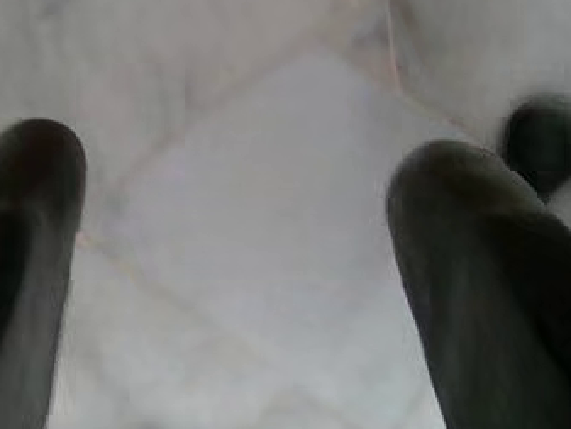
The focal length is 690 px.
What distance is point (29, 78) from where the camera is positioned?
25.12 inches

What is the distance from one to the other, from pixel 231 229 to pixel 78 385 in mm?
232

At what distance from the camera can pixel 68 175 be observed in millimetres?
94

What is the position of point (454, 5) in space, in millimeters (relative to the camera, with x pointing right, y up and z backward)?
(149, 186, -621)

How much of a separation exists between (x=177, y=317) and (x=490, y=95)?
362mm

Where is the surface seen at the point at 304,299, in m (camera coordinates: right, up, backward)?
(0.015, -0.081, -0.681)

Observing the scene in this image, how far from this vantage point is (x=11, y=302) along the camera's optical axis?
0.211 feet

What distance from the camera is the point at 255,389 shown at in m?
0.70

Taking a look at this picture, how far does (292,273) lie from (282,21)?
0.24 metres

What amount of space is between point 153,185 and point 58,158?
0.58 meters

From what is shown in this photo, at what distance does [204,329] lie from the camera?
69.0 cm

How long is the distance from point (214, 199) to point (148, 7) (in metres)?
0.19

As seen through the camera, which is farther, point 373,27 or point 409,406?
point 409,406

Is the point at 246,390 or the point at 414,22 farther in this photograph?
the point at 246,390

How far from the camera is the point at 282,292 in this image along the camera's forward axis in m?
0.68

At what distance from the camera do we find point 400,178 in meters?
0.11

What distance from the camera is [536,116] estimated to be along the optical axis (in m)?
0.64

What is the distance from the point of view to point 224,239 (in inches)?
26.34

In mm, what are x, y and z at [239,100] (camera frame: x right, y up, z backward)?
(-44, 106, -640)

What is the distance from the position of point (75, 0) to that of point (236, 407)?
431 mm
